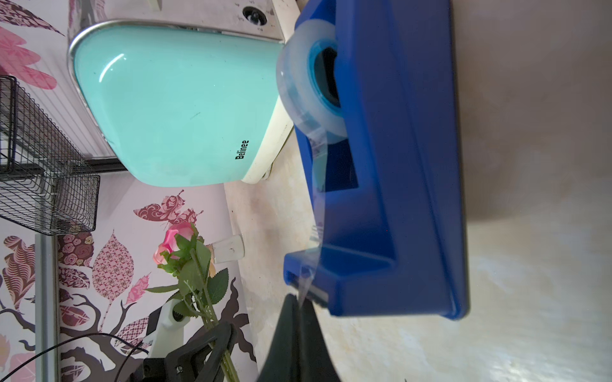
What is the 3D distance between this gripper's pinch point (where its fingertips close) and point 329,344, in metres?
0.220

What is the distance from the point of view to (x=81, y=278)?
1.827 feet

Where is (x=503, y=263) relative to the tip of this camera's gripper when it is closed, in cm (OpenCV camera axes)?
(10.4, -1.3, 1.4)

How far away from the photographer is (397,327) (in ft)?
0.568

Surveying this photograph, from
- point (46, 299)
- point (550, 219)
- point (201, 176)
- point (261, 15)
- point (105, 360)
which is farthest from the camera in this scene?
point (105, 360)

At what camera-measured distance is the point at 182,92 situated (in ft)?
0.569

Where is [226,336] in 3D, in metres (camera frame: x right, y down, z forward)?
(-0.081, 0.161, 0.241)

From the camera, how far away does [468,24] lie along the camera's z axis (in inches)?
4.33

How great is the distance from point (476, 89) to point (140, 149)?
276 mm

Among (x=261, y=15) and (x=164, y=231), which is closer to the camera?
(x=261, y=15)

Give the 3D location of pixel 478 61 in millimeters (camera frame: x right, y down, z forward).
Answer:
(91, -58, 108)

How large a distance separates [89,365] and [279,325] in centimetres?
76.6

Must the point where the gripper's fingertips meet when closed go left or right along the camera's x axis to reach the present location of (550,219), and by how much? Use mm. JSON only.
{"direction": "right", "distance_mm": 110}

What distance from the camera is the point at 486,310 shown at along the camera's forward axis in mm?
119

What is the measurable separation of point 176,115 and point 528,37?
231mm

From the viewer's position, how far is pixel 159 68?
15.3 centimetres

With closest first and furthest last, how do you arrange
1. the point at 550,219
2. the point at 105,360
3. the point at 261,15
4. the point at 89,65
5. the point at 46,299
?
the point at 550,219 → the point at 89,65 → the point at 261,15 → the point at 46,299 → the point at 105,360

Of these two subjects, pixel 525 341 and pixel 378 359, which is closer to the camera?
pixel 525 341

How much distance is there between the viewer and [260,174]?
34.6 cm

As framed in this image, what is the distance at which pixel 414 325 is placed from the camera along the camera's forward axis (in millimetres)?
159

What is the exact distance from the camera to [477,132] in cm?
11.2

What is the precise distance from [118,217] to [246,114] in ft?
2.119

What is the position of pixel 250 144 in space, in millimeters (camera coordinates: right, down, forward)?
(-59, -45, 263)

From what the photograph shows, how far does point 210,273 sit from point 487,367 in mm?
321

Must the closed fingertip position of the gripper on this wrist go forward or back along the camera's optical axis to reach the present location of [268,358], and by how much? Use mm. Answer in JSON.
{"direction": "back", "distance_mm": 33}

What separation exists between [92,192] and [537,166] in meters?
0.840
